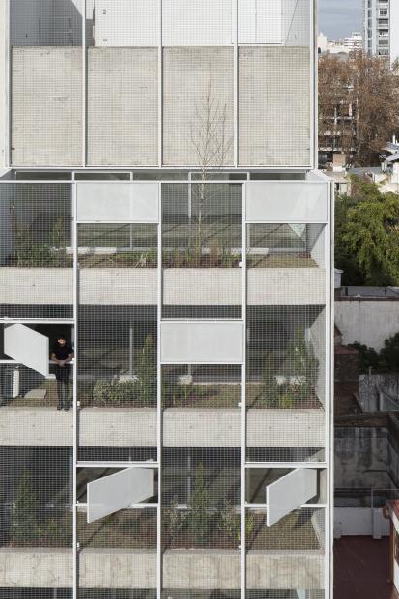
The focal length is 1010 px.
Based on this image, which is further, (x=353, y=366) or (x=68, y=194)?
(x=353, y=366)

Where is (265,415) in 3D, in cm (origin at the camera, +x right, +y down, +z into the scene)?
(83, 144, 1297)

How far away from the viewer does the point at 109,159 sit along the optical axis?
1382 cm

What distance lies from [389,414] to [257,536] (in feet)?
34.0

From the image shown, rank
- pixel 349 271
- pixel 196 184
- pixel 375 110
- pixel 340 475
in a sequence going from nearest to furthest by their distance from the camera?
pixel 196 184, pixel 340 475, pixel 349 271, pixel 375 110

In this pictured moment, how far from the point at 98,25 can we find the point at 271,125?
309 centimetres

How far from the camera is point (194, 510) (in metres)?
13.2

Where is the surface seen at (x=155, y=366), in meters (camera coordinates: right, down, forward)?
(-0.56, 0.84, 12.97)

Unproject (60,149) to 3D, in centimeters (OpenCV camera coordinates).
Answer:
(-193, -206, 1377)

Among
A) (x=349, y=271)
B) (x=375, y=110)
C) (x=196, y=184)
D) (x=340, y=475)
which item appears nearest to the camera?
(x=196, y=184)

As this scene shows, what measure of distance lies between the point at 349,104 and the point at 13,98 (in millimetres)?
67148

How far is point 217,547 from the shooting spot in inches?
517

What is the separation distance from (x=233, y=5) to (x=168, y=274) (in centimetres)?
436

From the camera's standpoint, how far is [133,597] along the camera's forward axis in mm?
13173

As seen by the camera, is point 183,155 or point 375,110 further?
point 375,110

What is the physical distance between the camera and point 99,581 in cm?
1305

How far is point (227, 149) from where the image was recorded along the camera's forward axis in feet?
45.3

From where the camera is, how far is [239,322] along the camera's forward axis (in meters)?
12.8

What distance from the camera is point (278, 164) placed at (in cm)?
1389

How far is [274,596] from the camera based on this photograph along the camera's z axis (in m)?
13.4

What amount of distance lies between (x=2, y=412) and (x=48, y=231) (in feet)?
7.74

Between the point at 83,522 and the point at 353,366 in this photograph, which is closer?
the point at 83,522

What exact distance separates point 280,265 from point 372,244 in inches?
992
